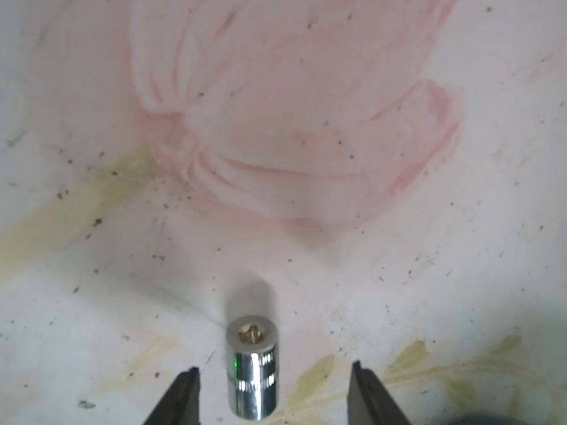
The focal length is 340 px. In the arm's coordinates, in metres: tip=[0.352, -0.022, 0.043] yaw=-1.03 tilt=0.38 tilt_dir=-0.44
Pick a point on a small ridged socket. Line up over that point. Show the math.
Small ridged socket: at (253, 334)
Spot straight below the gripper: (261, 355)
Offset right in the image ≈ -0.001 m
Offset up in the image ≈ 0.003 m
Image right, in the arm's axes = (cos(yaw), sin(yaw)) = (cos(-1.03), sin(-1.03)) = (0.515, -0.857)
Image up, in the arm's axes = (-sin(yaw), cos(yaw)) = (0.857, 0.515)
Move = offset right * image right + offset up * image up = -0.001 * (0.515, -0.857) + 0.003 * (0.857, 0.515) = (0.002, 0.002) m
New position = tip + move = (0.352, -0.022) + (0.002, 0.002) = (0.354, -0.020) m
Length of the move = sqrt(0.002^2 + 0.002^2) = 0.003 m
Already lined up (within 0.02 m)? 0.003 < 0.02, so yes
